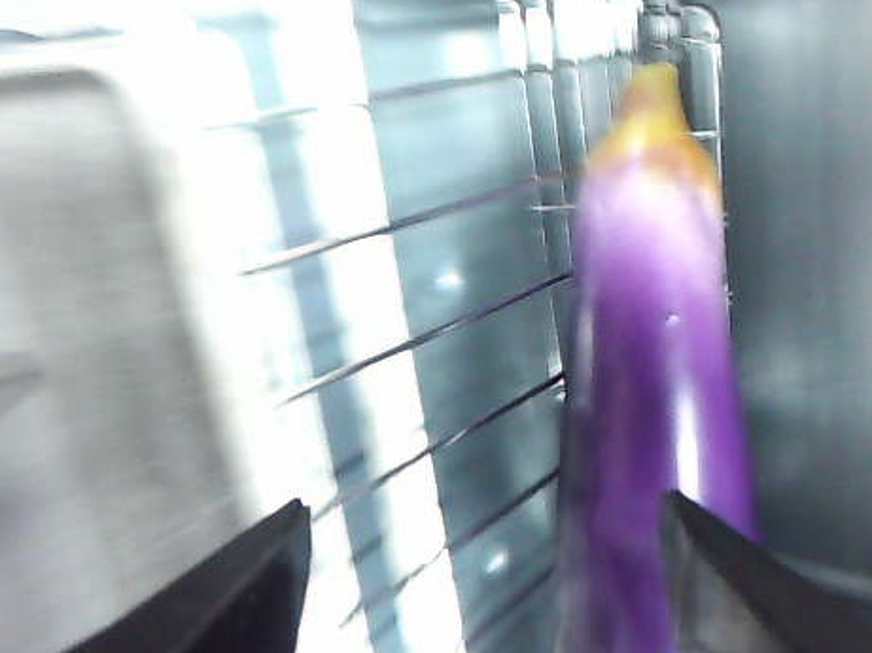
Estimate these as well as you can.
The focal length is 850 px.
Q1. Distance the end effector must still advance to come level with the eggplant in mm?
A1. Along the gripper's pointing direction, the eggplant lies ahead of the fingertips by 51 mm.

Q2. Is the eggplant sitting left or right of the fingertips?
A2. To reach the eggplant, the hand has to go right.

